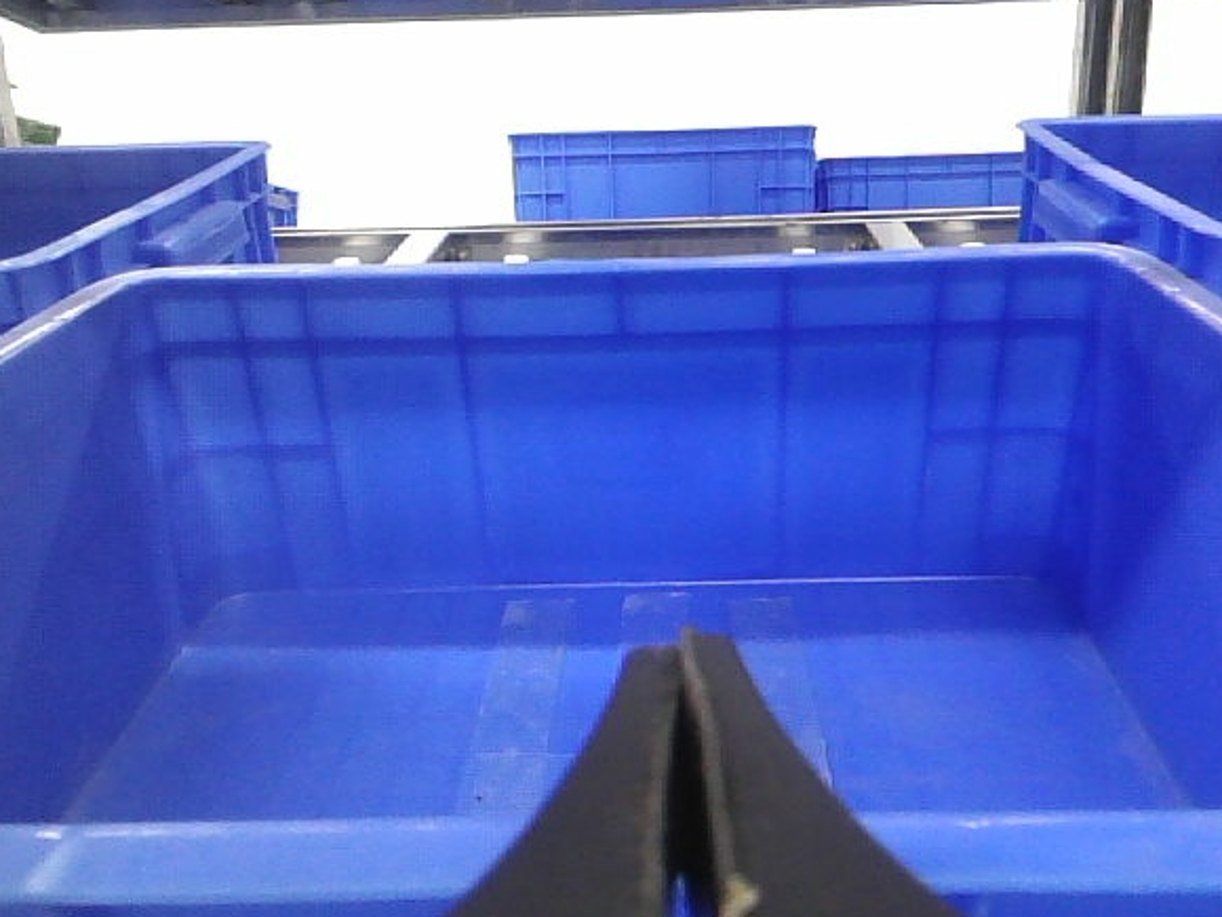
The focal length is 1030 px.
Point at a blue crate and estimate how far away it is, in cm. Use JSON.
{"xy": [690, 173], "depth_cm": 130.7}
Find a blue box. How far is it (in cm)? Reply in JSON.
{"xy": [342, 534], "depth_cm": 47.1}
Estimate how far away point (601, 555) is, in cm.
47.4
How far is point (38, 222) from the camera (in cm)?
73.1
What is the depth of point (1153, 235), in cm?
49.4
